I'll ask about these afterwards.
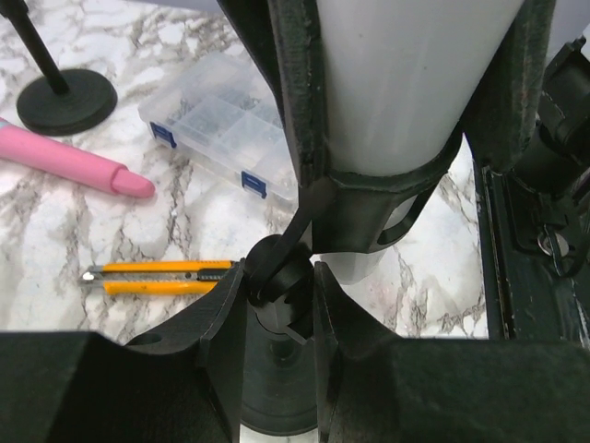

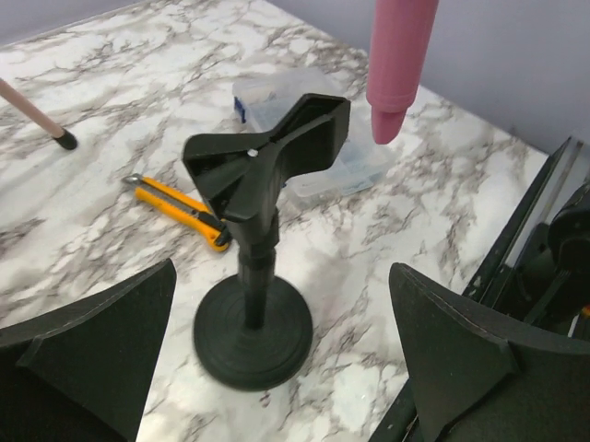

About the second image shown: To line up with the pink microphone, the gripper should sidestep right.
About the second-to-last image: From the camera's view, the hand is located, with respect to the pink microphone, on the right.
